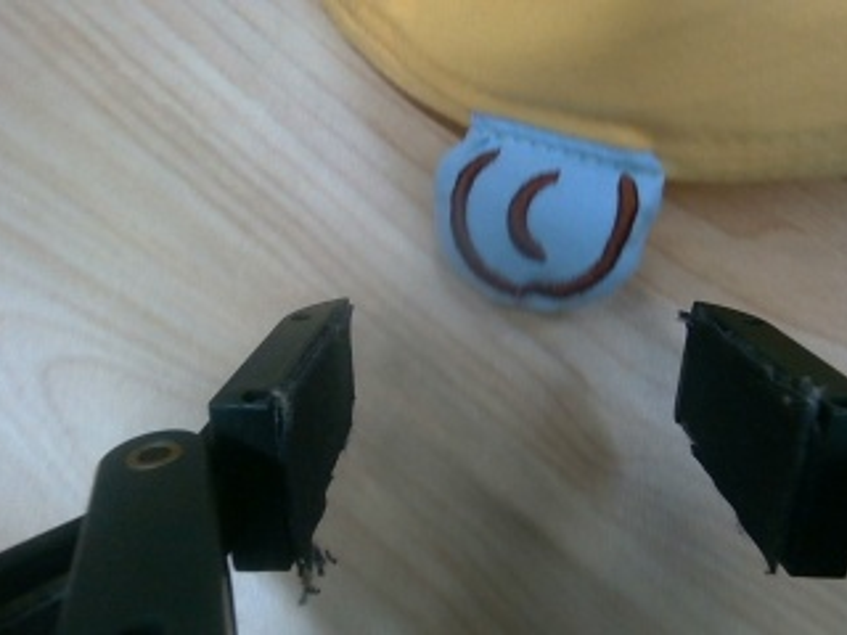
**Question:** If the wrist camera were aimed at the light-blue fabric ear, which way should it pan to aim at the yellow hat, right or left?
**Answer:** Right.

**Question:** In a mirrored, selfie-style preview of this shot, which way from the light-blue fabric ear is the yellow hat: right or left?
**Answer:** Left.

**Question:** Starting a slow downward pan at the top of the picture, which would a viewer see before the other: the light-blue fabric ear or the yellow hat?
**Answer:** The yellow hat.

